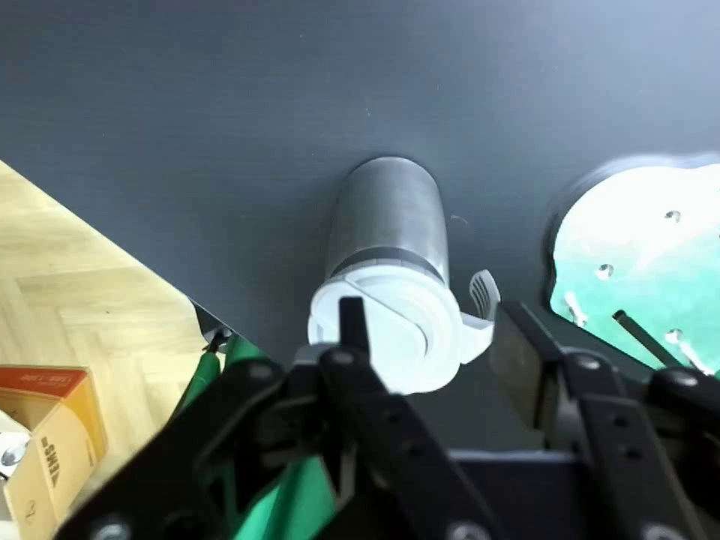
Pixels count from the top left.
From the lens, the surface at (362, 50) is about 468 mm away.
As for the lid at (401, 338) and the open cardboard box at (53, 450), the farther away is the open cardboard box.
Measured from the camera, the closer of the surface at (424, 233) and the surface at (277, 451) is the surface at (277, 451).
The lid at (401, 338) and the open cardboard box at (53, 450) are 1424 mm apart.
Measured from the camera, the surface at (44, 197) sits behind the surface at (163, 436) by 1245 mm.
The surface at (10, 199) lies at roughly 1347 mm from the camera.
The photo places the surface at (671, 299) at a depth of 531 mm.
